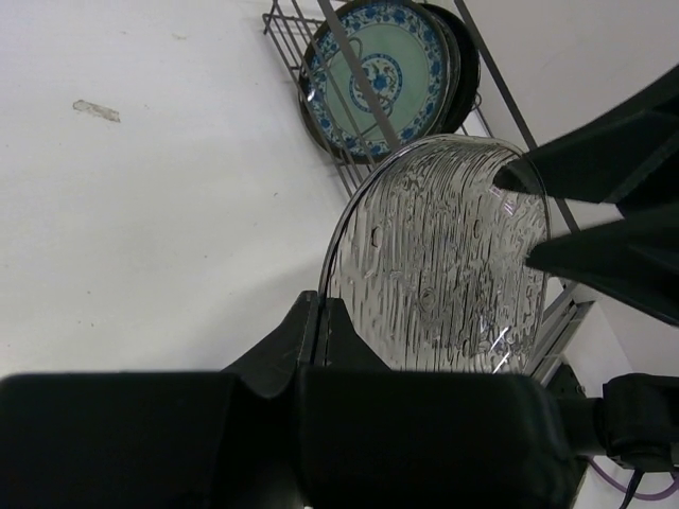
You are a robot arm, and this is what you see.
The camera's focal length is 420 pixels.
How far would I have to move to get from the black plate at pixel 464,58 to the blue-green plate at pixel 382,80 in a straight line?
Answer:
~7.6 centimeters
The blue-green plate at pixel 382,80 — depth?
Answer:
About 39.0 centimeters.
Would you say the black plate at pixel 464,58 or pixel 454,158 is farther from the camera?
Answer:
The black plate at pixel 464,58, I'd say.
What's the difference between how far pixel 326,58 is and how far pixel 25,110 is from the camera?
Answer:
I'd say 13.7 centimeters.
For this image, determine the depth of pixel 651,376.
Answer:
Its depth is about 43.0 centimeters.
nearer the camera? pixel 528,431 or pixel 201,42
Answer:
Pixel 528,431 sits closer.
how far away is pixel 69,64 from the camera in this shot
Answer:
Close to 30.0 centimeters.
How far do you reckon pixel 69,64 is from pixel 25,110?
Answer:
Best guess: 5.3 centimeters.
